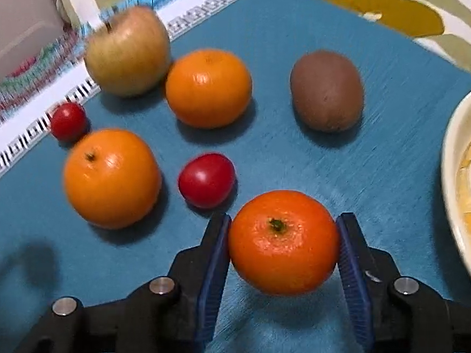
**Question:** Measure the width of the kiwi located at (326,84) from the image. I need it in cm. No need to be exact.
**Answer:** 5

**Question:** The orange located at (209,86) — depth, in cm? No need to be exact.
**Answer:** 20

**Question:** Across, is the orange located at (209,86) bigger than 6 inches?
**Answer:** No

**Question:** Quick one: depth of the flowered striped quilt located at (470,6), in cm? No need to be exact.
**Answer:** 64

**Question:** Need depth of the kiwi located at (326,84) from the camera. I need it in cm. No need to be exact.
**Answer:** 20

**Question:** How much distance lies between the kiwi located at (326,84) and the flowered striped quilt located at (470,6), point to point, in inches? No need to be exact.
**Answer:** 26

